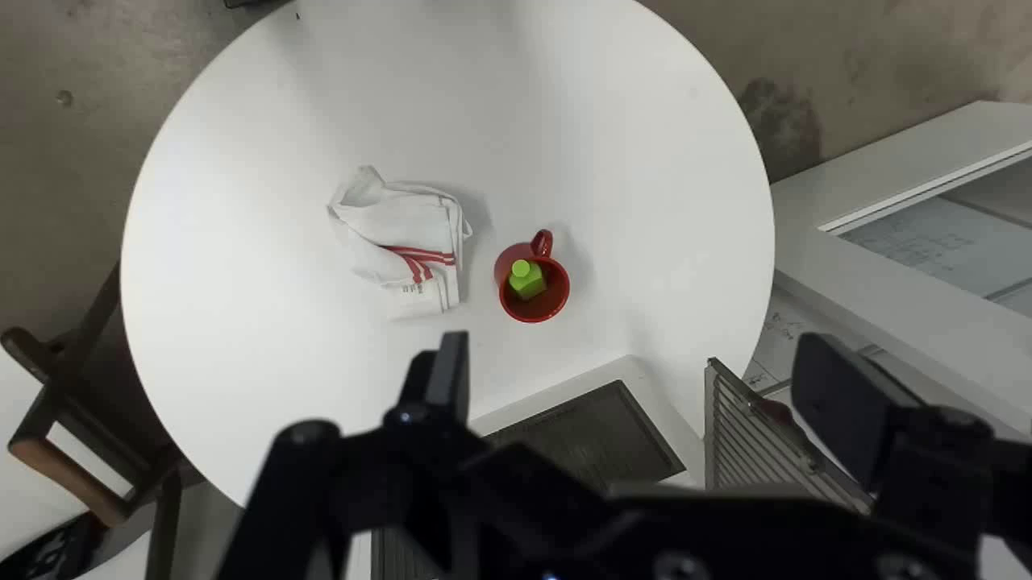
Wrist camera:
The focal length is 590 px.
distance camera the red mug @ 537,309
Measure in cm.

The red mug @ 537,309 sits 82.6 centimetres from the camera.

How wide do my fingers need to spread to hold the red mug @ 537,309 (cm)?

In reality, the red mug @ 537,309 is 9.6 centimetres wide.

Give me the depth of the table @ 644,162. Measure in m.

From the viewpoint of this photo, the table @ 644,162 is 0.765 metres away.

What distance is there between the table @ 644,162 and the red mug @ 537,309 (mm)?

The distance separating the table @ 644,162 and the red mug @ 537,309 is roughly 244 millimetres.

